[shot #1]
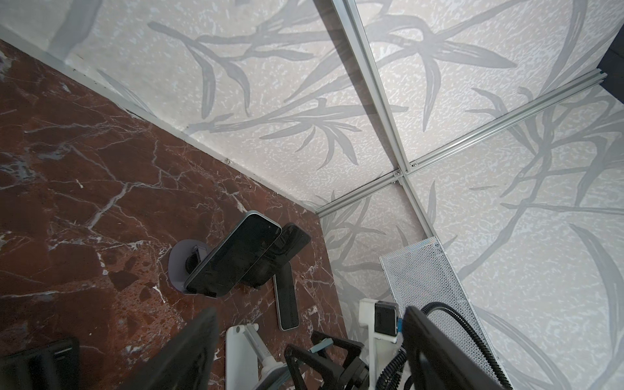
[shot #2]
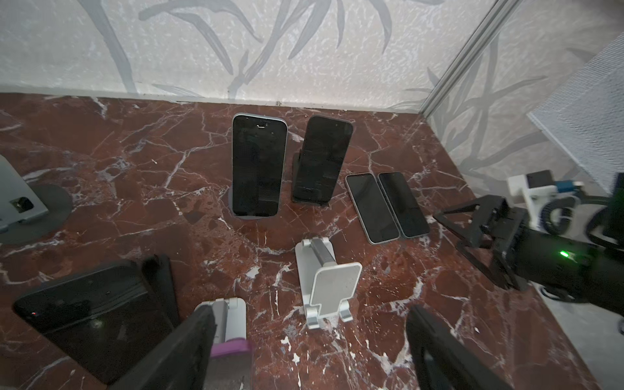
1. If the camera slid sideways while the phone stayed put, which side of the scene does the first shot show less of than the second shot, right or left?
left
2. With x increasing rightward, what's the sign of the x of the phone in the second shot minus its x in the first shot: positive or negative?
positive
